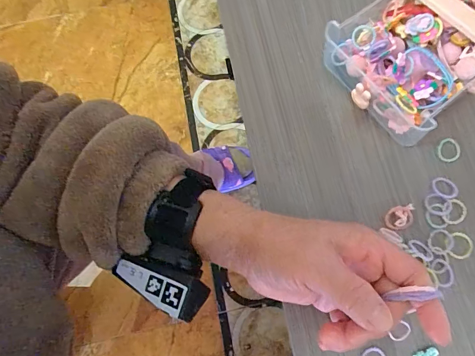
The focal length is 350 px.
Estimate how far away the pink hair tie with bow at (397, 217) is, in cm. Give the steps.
Edge pixels: (384, 218), (413, 218)
Real size ~ 2.5 cm
Size in the image = 413 - 384 = 29 px
Depth = focal length * real size / size in the image = 350 * 2.5 / 29 = 30.2 cm
